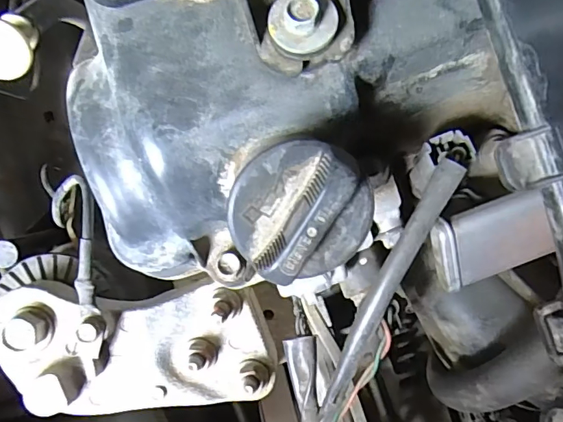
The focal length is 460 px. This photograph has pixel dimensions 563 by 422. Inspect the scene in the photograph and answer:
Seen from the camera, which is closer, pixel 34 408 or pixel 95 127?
pixel 95 127

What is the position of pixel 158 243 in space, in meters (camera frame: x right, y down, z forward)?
(-0.050, 0.013, 0.188)

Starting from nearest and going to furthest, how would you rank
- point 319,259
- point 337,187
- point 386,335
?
1. point 337,187
2. point 319,259
3. point 386,335

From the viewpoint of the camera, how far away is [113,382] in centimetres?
24.3

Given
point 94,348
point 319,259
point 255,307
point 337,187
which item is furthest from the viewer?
point 255,307

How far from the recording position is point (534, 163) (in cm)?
11.2

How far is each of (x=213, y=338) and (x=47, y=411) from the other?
86 mm

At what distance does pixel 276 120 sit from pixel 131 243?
0.078m

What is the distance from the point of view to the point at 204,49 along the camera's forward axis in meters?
0.162

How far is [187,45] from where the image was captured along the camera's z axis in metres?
0.163

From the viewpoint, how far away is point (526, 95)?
0.110 m

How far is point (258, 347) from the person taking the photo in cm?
25.2

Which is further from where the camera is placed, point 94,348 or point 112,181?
point 94,348

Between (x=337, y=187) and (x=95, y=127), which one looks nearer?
(x=337, y=187)

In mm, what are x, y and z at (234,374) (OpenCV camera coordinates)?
(-25, 88, 251)

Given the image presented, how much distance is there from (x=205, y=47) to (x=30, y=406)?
7.56 inches

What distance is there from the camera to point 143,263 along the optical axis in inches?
7.49

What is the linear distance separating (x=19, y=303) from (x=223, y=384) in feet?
0.370

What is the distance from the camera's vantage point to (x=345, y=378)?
0.192 meters

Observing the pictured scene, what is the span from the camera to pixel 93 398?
0.789 feet

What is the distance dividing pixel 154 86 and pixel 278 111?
0.043m

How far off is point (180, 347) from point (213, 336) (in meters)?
0.018

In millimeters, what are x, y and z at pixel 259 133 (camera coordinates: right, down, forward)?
(-8, -27, 161)
